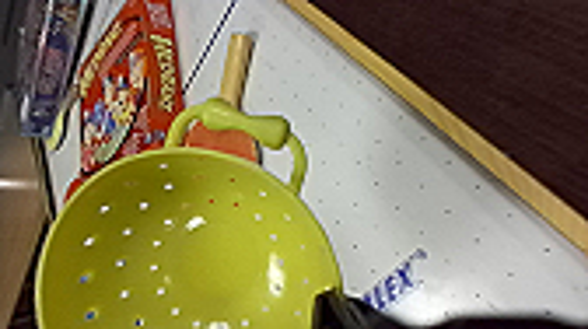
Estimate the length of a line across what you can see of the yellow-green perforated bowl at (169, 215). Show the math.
Physical span ≈ 10.6 cm
Endpoints: (61, 215), (309, 215)
Apparent span = 309 − 61 = 248 px
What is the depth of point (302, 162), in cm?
15.8
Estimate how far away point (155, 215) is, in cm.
15.6
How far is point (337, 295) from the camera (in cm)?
10.6
